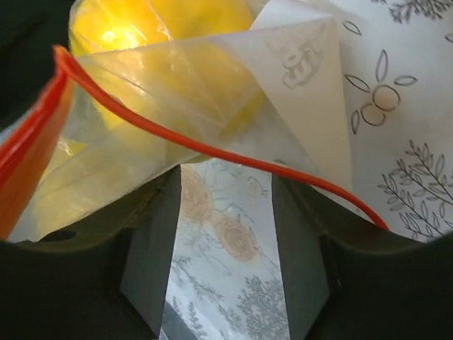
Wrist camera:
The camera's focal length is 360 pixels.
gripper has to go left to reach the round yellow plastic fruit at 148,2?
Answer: Yep.
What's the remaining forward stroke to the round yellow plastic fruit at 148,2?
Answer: Approx. 23 mm.
